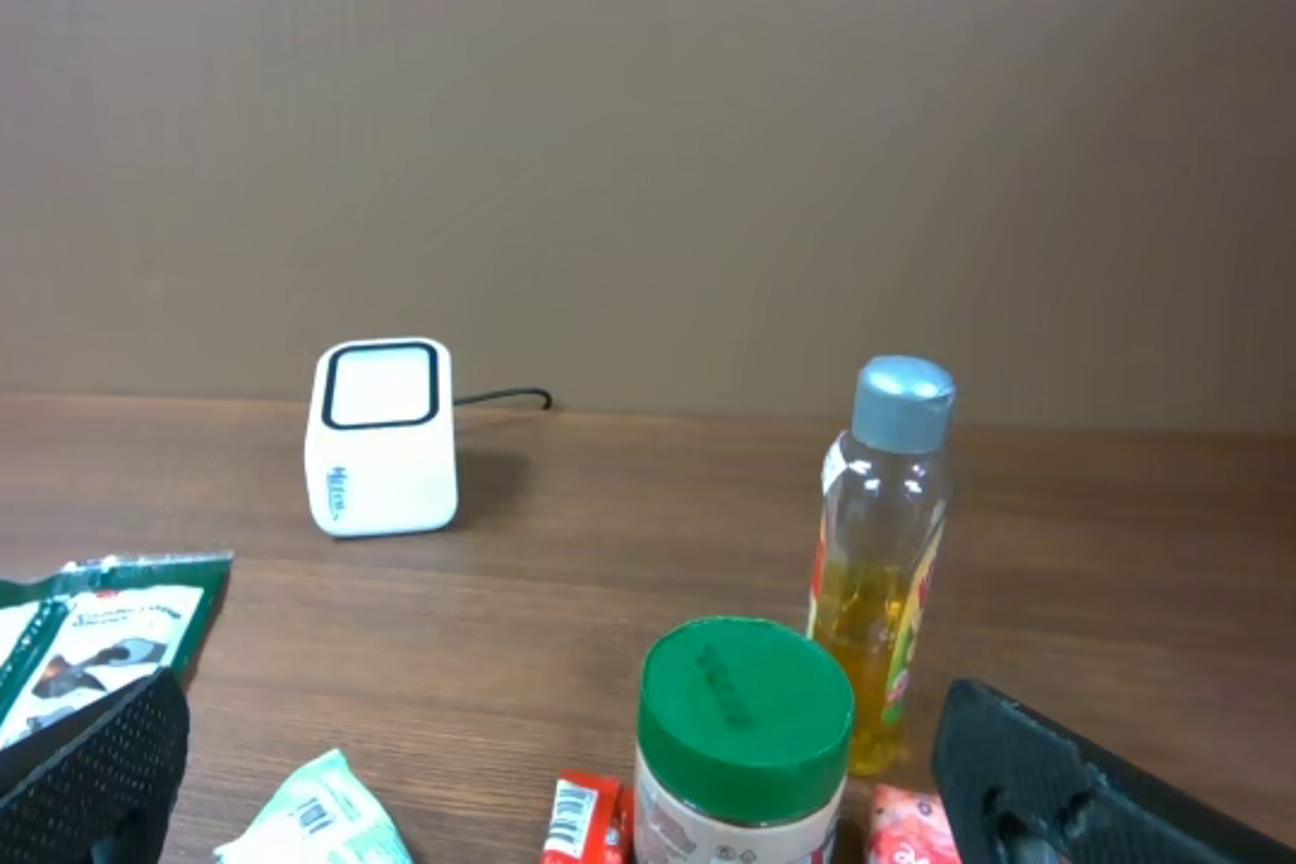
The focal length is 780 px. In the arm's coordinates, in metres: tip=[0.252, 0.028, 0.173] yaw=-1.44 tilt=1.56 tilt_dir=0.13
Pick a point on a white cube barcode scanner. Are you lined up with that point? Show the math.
White cube barcode scanner: at (382, 433)
Spot straight below the gripper: below the picture
Error right in the picture ≈ -0.109 m
Error up in the picture ≈ 0.339 m
Picture right, in the arm's axes = (cos(yaw), sin(yaw)) = (cos(-1.44), sin(-1.44)) = (0.130, -0.991)
Picture up, in the arm's axes = (-sin(yaw), cos(yaw)) = (0.991, 0.130)
Move = error right · picture right + error up · picture up = -0.109 · (0.130, -0.991) + 0.339 · (0.991, 0.130) = (0.322, 0.152) m
New position = tip + move = (0.252, 0.028) + (0.322, 0.152) = (0.574, 0.180) m
Length of the move = √(0.322² + 0.152²) = 0.356 m
Lined up (within 0.02 m)? 0.356 ≥ 0.02, so no
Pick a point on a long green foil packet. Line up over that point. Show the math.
Long green foil packet: at (20, 661)
Spot straight below the gripper: below the picture
Error right in the picture ≈ -0.255 m
Error up in the picture ≈ 0.205 m
Picture right, in the arm's axes = (cos(yaw), sin(yaw)) = (cos(-1.44), sin(-1.44)) = (0.130, -0.991)
Picture up, in the arm's axes = (-sin(yaw), cos(yaw)) = (0.991, 0.130)
Move = error right · picture right + error up · picture up = -0.255 · (0.130, -0.991) + 0.205 · (0.991, 0.130) = (0.170, 0.279) m
New position = tip + move = (0.252, 0.028) + (0.170, 0.279) = (0.422, 0.307) m
Length of the move = √(0.170² + 0.279²) = 0.327 m
Already lined up (within 0.02 m)? 0.327 ≥ 0.02, so no
